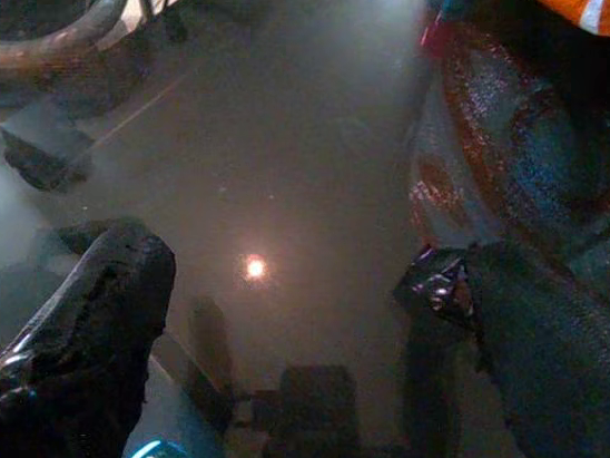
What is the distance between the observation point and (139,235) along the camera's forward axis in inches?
3.59

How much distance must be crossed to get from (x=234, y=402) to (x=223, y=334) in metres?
0.022

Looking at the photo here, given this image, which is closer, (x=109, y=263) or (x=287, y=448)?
(x=109, y=263)

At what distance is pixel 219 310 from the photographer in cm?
15.3

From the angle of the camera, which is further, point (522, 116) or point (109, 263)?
point (522, 116)

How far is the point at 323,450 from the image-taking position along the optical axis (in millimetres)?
136

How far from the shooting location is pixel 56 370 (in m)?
0.060

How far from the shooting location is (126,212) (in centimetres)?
16.8

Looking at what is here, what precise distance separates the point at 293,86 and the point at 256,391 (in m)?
0.125

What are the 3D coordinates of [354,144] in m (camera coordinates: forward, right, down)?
(0.183, 0.020, -0.034)

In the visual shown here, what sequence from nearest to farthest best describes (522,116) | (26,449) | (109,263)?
(26,449)
(109,263)
(522,116)

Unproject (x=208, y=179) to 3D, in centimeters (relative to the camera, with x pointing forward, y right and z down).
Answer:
(17.6, -3.8, -1.9)

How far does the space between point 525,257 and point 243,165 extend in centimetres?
11.8

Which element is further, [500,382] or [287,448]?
[287,448]

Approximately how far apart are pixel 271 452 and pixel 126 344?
0.265ft

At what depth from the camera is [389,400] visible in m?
0.141

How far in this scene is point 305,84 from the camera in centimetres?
19.6

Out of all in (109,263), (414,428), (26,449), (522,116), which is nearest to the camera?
(26,449)

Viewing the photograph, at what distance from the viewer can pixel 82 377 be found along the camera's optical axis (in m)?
0.063

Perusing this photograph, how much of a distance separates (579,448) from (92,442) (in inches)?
2.75

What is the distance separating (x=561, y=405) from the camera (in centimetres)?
7.0

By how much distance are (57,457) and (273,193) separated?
12.4cm

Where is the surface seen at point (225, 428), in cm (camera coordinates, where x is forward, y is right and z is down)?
(13.8, -2.4, 6.0)
